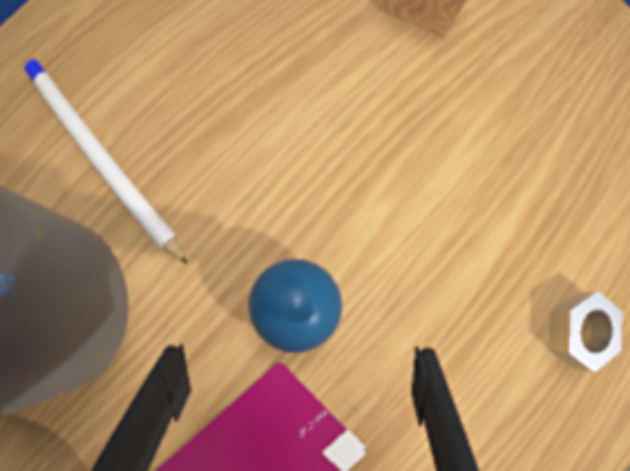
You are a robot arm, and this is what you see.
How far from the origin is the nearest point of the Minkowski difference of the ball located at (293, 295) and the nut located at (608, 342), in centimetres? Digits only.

10.2

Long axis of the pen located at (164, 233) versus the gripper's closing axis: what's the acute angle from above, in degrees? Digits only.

46

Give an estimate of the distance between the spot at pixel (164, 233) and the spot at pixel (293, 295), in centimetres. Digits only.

6.3

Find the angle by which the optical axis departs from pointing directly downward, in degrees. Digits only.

11

